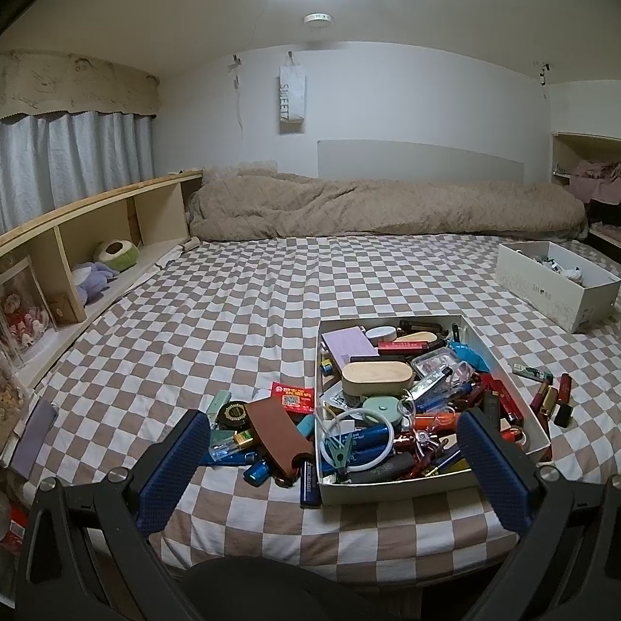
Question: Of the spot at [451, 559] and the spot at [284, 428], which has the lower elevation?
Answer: The spot at [451, 559].

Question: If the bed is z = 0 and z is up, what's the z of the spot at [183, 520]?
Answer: 0.0 cm.

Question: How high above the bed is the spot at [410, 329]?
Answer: 4.8 cm.

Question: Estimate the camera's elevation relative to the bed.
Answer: 30.7 cm.

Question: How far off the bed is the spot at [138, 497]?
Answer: 23.6 cm.

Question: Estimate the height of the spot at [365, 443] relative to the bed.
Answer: 4.0 cm.

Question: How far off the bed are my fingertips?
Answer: 20.9 cm.

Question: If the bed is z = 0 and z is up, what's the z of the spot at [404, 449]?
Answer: 4.3 cm.

